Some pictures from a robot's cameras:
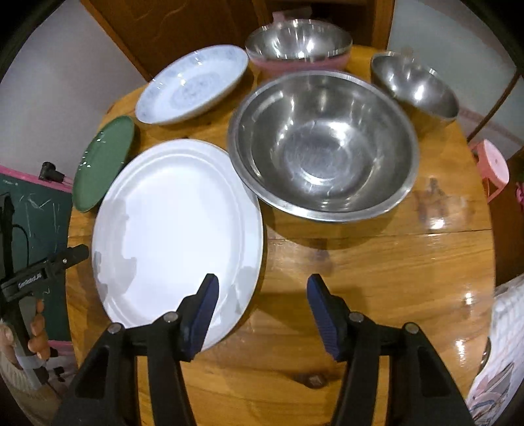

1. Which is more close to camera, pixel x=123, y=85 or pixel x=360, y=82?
Pixel x=360, y=82.
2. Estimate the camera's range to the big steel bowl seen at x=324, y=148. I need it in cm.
17.8 cm.
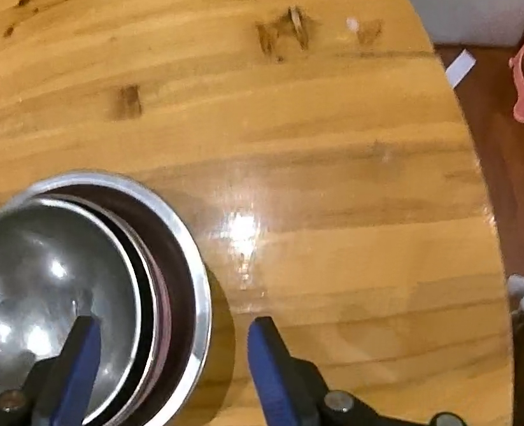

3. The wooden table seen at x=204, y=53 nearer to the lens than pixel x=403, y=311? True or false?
False.
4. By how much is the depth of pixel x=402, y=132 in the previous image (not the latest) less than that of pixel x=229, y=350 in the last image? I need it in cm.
8.7 cm.
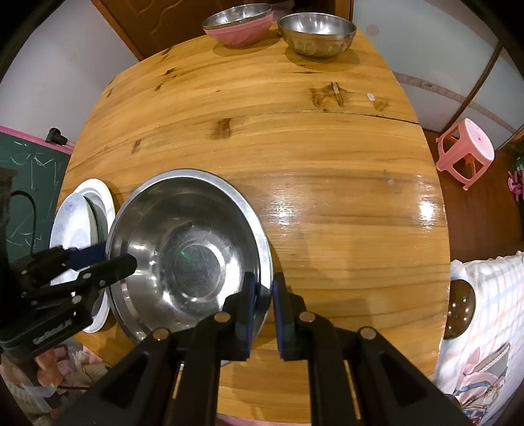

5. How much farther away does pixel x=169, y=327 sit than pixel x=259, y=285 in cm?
3.5 cm.
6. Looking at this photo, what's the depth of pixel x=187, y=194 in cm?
15.2 cm.
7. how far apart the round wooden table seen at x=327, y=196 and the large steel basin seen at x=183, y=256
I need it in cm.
14.0 cm.
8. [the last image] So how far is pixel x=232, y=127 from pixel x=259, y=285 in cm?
17.2 cm.
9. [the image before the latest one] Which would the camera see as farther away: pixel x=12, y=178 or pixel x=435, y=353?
Pixel x=12, y=178.
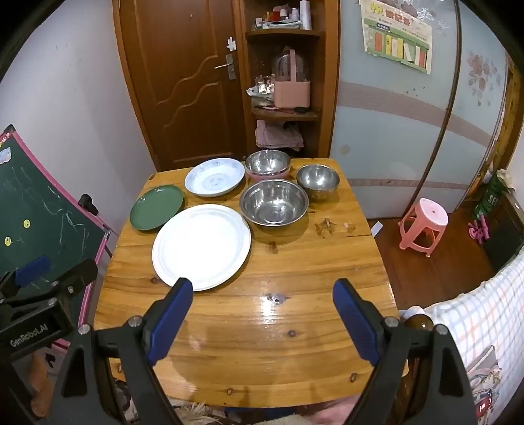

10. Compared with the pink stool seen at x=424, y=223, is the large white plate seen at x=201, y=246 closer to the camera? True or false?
True.
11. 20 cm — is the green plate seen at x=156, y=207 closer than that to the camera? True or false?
False.
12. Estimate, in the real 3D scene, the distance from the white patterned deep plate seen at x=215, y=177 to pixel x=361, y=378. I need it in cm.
62.3 cm.
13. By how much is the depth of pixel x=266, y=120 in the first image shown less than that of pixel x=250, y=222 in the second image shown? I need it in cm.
6.0 cm.
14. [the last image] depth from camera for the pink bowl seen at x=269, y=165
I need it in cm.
54.7 cm.
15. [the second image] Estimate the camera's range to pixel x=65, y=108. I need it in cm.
27.0 cm.
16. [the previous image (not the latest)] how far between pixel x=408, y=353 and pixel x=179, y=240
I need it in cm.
24.6 cm.
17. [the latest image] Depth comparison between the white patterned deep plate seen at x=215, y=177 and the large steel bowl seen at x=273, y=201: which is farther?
The white patterned deep plate.
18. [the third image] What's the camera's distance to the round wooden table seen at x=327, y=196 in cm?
16.7 cm.
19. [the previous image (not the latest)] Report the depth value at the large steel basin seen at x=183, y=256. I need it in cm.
17.2 cm.
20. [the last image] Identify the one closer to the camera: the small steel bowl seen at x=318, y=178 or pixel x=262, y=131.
The small steel bowl seen at x=318, y=178.
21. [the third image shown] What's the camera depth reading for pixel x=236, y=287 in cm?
15.9 cm.
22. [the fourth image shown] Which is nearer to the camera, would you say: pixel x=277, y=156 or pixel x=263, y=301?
Pixel x=263, y=301.
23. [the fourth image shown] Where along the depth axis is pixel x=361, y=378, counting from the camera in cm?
23.3 cm.
